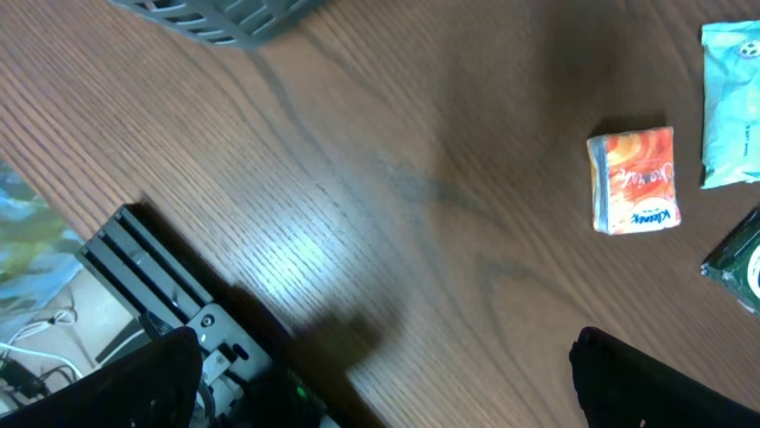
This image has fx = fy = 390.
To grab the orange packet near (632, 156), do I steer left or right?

right

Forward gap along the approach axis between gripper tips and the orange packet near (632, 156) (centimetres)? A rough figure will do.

19

